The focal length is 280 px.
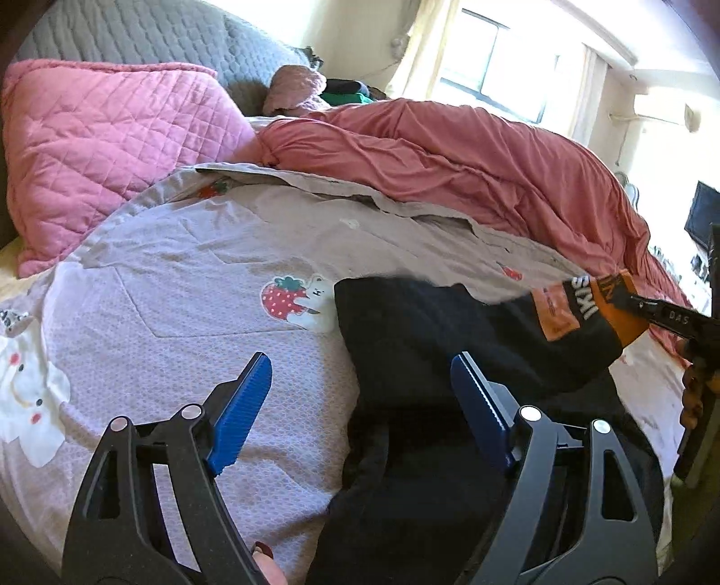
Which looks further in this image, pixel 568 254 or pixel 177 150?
pixel 568 254

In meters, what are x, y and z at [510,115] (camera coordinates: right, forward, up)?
(1.930, 2.649, 2.207)

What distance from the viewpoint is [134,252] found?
0.256 meters

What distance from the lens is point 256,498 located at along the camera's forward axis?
0.113 metres

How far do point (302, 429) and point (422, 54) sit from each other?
2888 mm

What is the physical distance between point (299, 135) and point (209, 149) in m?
0.235

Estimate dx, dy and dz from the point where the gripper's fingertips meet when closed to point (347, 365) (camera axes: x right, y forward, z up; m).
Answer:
(-0.011, 0.098, -0.031)

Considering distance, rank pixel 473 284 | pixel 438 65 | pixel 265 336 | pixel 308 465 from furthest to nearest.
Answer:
1. pixel 438 65
2. pixel 473 284
3. pixel 265 336
4. pixel 308 465

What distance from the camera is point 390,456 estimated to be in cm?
15.3

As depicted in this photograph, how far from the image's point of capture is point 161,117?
15.30 inches

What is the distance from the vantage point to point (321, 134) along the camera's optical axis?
60.8 centimetres

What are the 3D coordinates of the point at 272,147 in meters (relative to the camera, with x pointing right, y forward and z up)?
(-0.235, 0.655, 0.380)

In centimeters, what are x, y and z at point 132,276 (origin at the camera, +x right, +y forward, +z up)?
(-24.7, 22.7, 1.3)

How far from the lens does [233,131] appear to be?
21.76 inches

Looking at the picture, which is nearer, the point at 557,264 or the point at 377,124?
the point at 557,264

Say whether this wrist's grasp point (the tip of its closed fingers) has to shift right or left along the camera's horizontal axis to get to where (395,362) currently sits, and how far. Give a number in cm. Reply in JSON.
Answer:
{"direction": "right", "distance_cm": 2.8}

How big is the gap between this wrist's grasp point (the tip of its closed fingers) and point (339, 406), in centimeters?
8.2

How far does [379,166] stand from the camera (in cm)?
58.0

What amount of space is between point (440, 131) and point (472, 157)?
104mm

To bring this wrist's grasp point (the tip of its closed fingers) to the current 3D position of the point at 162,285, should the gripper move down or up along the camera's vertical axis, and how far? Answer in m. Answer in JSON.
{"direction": "up", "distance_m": 0.037}

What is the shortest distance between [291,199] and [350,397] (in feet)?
1.241

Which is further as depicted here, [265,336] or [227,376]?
[265,336]

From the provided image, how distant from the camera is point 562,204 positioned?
1.960ft

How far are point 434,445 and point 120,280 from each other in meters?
0.333

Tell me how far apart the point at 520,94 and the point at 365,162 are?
3548mm

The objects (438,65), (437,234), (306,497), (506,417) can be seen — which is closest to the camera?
(506,417)

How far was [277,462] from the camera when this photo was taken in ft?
0.455
